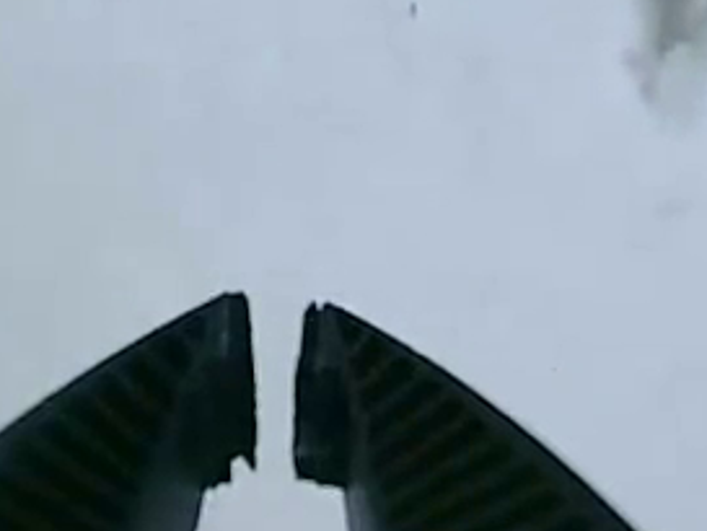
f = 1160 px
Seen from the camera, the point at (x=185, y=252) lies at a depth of 0.233 m.
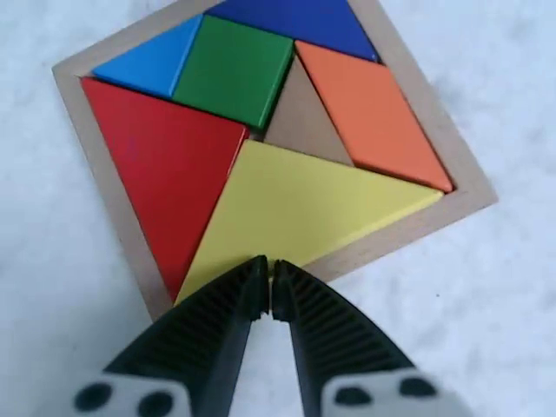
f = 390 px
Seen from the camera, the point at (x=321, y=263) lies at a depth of 0.136 m.
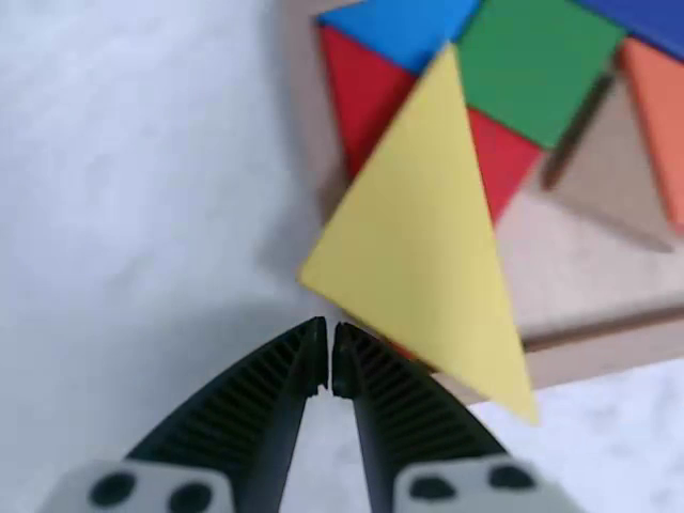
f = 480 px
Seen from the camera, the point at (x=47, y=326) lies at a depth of 0.144 m.
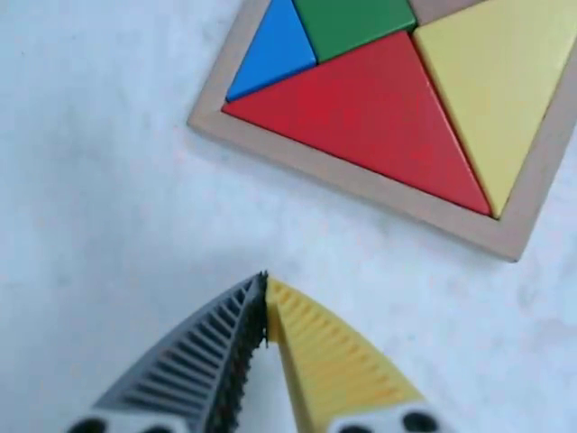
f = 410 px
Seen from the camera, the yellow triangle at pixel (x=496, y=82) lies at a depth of 0.142 m.
